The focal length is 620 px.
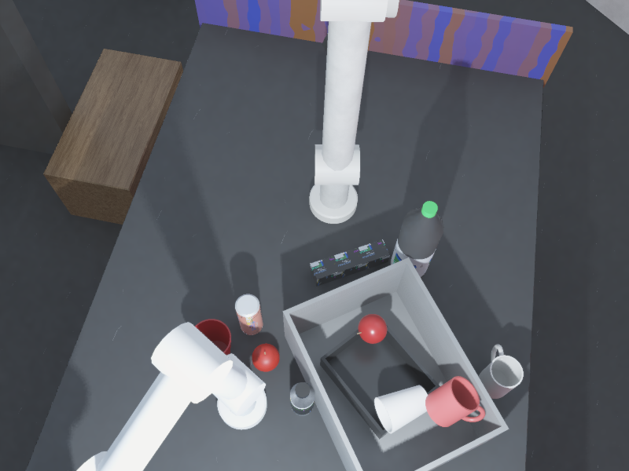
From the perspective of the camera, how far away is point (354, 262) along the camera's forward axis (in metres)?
1.48

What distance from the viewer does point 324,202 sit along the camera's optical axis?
1548 millimetres

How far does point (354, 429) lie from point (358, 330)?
0.21 metres

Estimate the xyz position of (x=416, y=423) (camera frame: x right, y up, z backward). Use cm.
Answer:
(22.3, -41.3, -135.1)

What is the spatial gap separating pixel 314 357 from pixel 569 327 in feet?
4.09

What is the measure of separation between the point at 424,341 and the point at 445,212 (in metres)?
0.36

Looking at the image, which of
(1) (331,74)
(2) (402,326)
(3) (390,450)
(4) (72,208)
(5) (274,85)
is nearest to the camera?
(1) (331,74)

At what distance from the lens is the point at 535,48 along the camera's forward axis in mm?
1709

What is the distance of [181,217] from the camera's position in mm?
1577

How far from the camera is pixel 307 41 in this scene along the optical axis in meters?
1.86

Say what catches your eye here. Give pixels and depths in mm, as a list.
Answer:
- bin [374,373]: 1397 mm
- bottle [419,237]: 1287 mm
- mug [502,373]: 1405 mm

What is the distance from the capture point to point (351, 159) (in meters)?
1.39

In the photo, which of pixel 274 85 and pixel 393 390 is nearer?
pixel 393 390

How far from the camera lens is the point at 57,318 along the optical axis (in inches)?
87.53

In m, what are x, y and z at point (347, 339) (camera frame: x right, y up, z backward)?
(0.073, -0.232, -1.375)

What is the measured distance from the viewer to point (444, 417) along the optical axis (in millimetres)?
1217

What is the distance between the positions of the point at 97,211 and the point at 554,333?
1754 millimetres

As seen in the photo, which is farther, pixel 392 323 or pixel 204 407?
pixel 392 323
